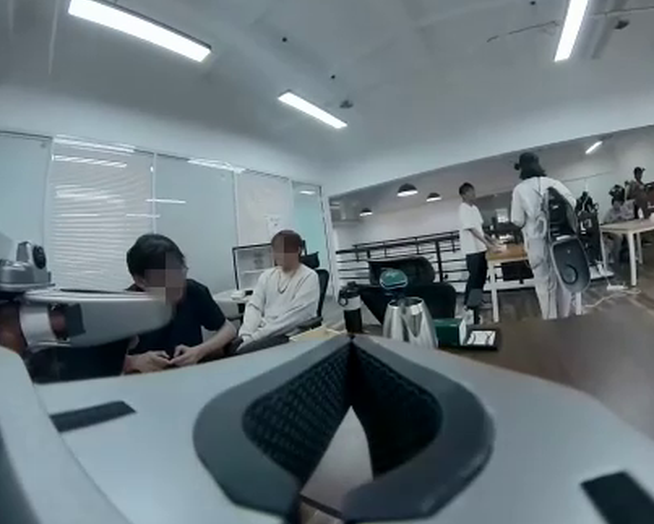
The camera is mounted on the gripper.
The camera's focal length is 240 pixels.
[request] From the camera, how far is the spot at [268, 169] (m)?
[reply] 3.81m or so.
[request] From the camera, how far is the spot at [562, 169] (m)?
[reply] 3.93m or so.
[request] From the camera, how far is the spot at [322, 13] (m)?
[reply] 1.96m or so.
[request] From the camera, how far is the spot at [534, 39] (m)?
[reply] 1.82m or so.
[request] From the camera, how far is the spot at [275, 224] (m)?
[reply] 3.87m or so.
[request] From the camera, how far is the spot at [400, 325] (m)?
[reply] 0.61m or so.
